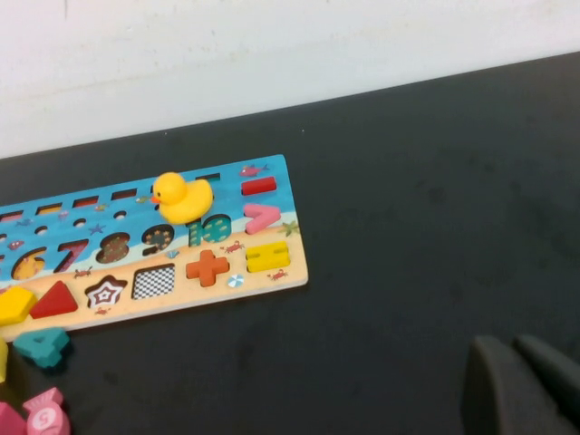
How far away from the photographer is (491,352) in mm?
102

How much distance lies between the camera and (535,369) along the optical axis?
0.313 ft

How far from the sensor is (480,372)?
0.337 feet
